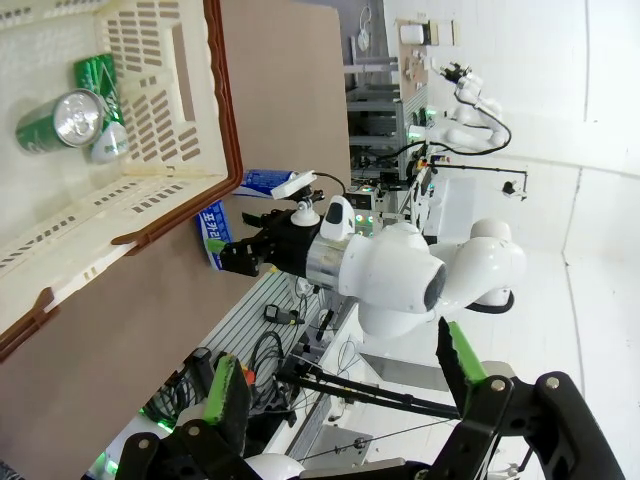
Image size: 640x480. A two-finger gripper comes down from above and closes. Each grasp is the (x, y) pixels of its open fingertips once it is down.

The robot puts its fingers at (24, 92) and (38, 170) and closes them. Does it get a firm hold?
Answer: No

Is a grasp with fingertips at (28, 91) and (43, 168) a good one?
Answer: No

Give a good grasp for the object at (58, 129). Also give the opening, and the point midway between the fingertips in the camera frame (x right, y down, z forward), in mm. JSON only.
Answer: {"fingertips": [[63, 83], [74, 158]], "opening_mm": 72, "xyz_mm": [-232, -116, 263]}

